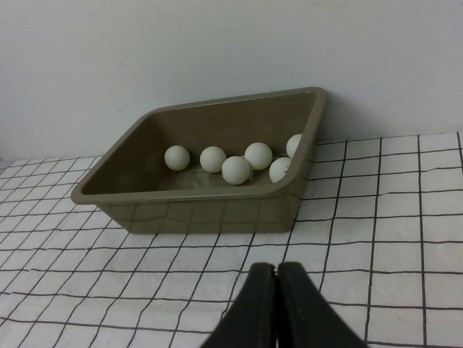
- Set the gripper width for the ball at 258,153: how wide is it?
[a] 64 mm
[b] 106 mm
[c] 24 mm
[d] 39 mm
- [d]
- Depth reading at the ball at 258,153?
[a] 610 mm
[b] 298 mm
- [a]
